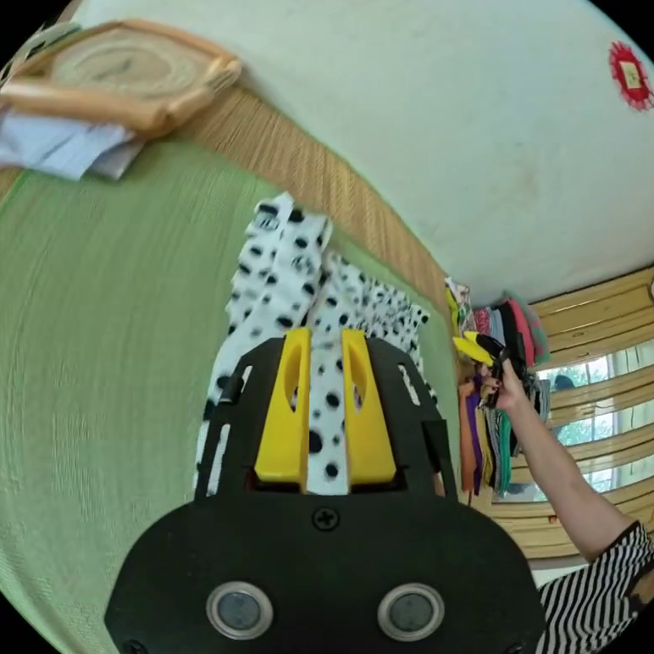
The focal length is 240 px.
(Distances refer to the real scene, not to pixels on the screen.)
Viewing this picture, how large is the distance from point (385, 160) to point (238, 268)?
2.013 ft

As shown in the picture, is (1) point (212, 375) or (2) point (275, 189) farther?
(2) point (275, 189)

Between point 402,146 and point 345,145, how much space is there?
171 mm

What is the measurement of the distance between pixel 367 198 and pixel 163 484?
0.808m

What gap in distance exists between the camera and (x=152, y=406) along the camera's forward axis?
19.9 centimetres

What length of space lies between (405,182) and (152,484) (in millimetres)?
949

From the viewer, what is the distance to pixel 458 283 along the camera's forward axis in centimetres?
127.6

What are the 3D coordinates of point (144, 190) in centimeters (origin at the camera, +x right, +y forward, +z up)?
(-24.0, 22.7, 18.3)

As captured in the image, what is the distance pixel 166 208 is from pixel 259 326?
0.675ft

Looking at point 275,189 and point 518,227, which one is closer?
point 275,189

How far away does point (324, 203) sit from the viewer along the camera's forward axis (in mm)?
502

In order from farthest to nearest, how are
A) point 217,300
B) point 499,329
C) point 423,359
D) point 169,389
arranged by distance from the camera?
point 499,329 → point 423,359 → point 217,300 → point 169,389

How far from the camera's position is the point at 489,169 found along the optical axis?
1.920ft

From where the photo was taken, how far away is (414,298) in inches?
29.63

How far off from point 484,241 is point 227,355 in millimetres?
1166

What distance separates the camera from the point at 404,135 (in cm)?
53.3

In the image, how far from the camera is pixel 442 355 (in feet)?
2.773

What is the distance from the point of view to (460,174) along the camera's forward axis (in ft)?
2.063

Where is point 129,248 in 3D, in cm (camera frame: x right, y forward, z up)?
(-22.8, 20.9, 9.3)

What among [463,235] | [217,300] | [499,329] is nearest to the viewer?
[217,300]

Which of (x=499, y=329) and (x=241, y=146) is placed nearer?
(x=241, y=146)

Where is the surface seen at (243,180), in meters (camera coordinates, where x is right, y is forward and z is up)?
(-0.143, 0.351, 0.254)

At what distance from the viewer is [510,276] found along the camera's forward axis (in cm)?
117.0
